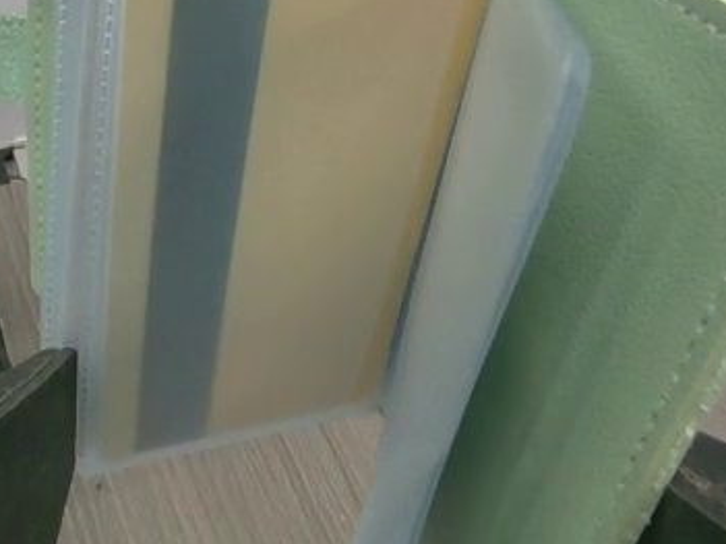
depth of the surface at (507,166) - 11 centimetres
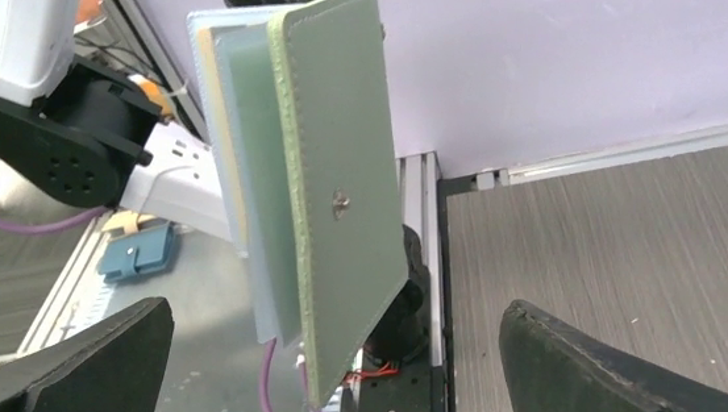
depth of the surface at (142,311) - 13 centimetres
